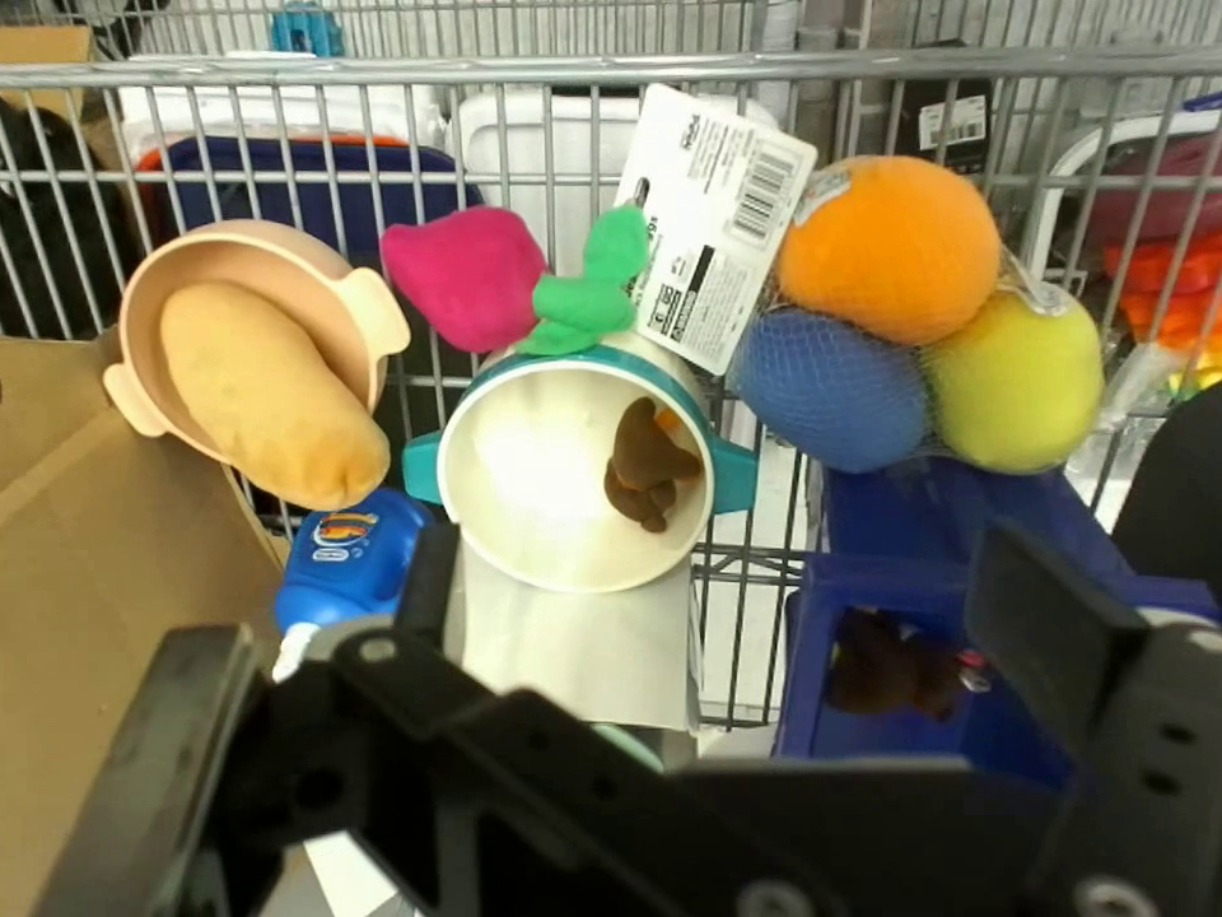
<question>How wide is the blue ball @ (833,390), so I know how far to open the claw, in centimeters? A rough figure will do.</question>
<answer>6</answer>
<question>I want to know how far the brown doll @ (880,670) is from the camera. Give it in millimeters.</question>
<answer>477</answer>
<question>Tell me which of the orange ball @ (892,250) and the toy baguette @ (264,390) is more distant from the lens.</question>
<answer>toy baguette</answer>
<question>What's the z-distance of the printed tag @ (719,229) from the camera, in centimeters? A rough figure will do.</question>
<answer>38</answer>
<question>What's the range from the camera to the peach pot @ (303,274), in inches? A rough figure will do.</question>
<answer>16</answer>
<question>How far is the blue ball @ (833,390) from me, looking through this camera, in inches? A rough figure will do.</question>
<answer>15</answer>
